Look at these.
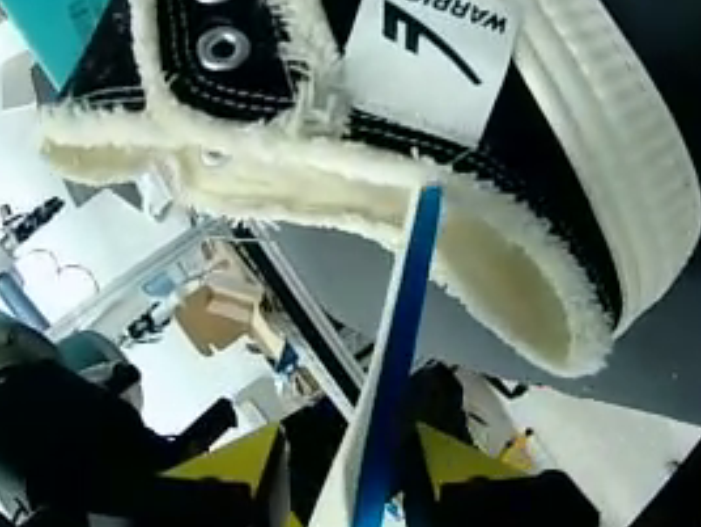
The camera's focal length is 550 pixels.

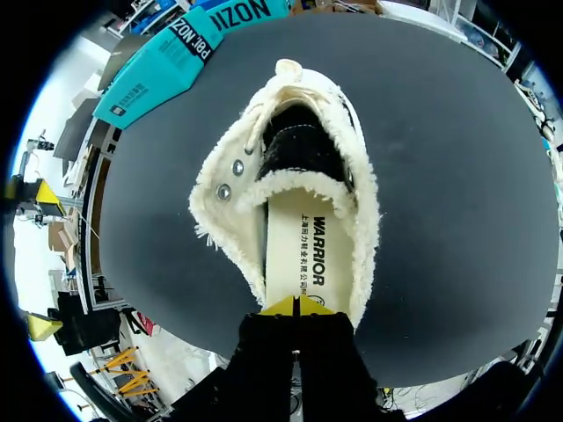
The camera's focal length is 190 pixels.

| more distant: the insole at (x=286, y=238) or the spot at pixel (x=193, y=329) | the spot at pixel (x=193, y=329) |
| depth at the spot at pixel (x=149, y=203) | 23.7 cm |
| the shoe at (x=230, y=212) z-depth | 9.9 cm |
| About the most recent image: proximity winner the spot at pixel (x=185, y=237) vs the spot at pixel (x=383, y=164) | the spot at pixel (x=383, y=164) |
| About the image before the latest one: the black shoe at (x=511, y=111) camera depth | 11.5 cm |
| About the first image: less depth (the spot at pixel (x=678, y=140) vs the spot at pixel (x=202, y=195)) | the spot at pixel (x=678, y=140) |
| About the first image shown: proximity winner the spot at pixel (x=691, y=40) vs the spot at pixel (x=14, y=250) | the spot at pixel (x=691, y=40) |
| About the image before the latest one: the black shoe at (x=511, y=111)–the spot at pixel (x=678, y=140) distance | 4.9 cm |
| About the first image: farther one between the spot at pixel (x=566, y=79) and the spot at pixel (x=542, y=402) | the spot at pixel (x=542, y=402) |
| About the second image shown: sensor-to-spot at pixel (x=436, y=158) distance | 14.5 cm |
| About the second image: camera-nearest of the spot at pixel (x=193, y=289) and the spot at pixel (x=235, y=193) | the spot at pixel (x=235, y=193) |
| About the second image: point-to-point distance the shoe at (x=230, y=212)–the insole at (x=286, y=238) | 4.0 cm |
